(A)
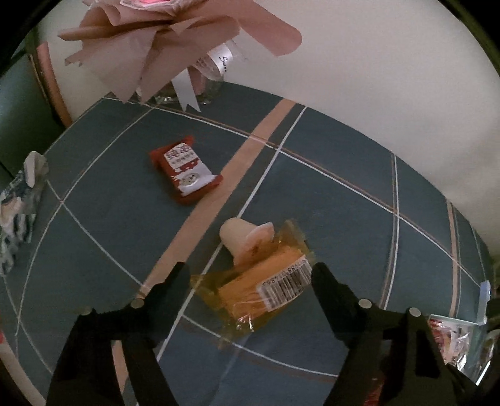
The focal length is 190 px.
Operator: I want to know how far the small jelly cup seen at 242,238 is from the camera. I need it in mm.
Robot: 148 millimeters
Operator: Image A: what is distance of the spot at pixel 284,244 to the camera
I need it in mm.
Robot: 157 millimeters
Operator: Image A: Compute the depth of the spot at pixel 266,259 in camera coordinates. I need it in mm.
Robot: 142 millimeters
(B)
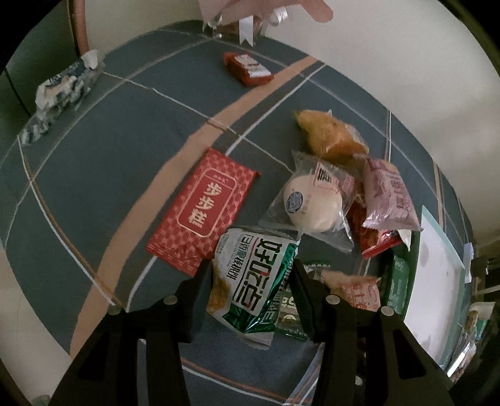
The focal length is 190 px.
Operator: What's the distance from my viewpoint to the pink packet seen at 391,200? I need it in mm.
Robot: 129 millimeters
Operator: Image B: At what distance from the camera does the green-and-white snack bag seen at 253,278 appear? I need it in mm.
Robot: 99 millimeters
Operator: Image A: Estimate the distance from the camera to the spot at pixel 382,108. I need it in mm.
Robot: 243 millimeters
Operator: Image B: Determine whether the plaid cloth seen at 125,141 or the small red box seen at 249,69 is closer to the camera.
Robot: the plaid cloth
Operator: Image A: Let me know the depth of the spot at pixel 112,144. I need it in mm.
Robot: 226 millimeters
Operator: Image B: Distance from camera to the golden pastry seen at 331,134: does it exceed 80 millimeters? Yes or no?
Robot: yes
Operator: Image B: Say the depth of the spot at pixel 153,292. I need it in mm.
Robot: 136 millimeters
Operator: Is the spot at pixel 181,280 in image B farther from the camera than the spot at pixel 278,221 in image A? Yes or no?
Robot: no
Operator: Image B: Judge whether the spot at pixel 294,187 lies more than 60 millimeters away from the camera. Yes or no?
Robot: yes
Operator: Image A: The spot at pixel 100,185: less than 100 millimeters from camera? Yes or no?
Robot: no
